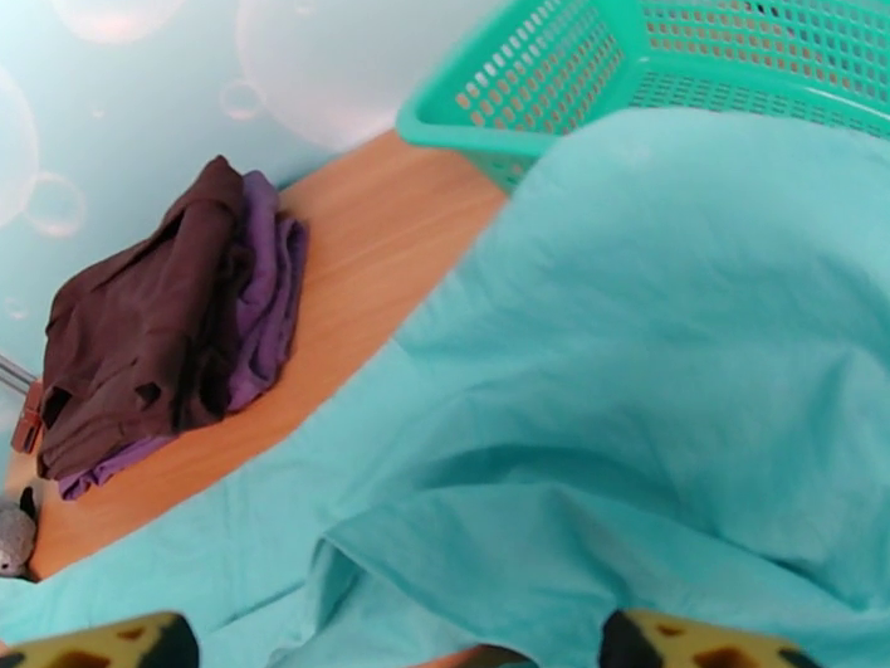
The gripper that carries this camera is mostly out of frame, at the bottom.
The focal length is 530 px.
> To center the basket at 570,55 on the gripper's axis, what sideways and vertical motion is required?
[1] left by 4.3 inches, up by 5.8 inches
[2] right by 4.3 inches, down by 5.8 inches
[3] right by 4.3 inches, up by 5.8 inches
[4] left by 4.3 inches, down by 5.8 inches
[3] right by 4.3 inches, up by 5.8 inches
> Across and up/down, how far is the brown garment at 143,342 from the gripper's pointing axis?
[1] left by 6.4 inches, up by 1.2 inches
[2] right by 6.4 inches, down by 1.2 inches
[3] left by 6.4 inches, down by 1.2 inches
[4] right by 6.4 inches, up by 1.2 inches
[3] left by 6.4 inches, down by 1.2 inches
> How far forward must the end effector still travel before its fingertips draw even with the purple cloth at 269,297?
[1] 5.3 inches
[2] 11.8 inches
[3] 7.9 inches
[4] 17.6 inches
[2] 11.8 inches
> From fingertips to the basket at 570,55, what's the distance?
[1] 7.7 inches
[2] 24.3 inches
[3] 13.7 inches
[3] 13.7 inches
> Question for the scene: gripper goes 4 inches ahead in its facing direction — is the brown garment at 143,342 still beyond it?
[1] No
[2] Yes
[2] Yes
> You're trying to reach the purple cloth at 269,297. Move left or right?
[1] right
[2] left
[2] left
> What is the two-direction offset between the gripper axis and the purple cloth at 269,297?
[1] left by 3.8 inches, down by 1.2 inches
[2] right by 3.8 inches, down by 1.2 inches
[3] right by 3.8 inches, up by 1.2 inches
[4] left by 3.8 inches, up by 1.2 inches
[1] left by 3.8 inches, down by 1.2 inches
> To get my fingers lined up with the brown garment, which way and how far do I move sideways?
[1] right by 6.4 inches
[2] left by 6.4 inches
[2] left by 6.4 inches
